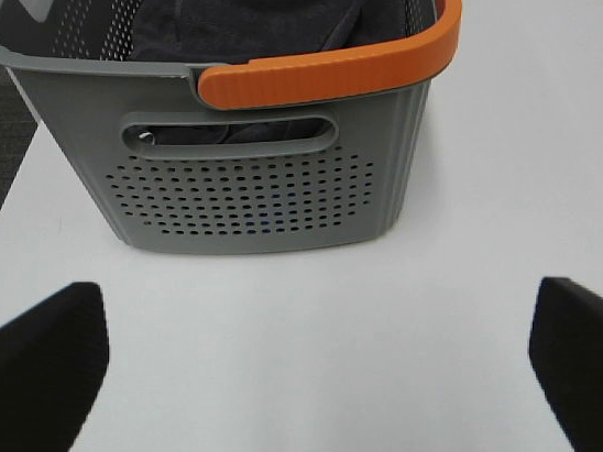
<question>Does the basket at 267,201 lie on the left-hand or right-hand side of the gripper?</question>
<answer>Left.</answer>
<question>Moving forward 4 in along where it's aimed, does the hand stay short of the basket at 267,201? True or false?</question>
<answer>True.</answer>
